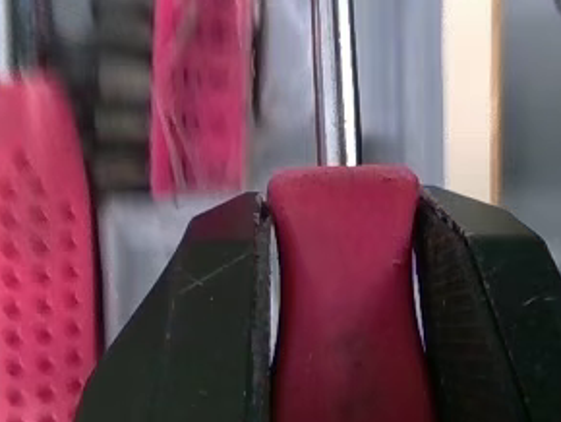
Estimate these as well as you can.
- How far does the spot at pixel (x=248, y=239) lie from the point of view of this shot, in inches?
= 3.2
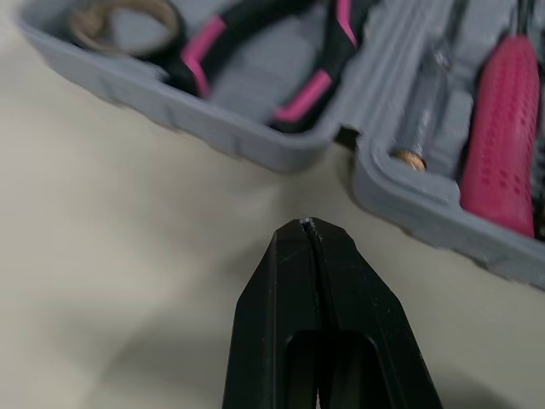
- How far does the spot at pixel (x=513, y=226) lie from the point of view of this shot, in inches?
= 3.9
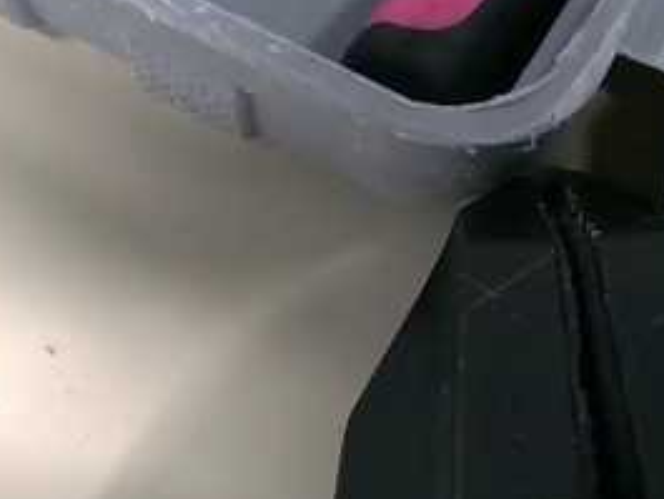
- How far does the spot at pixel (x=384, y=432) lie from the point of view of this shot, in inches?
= 2.6
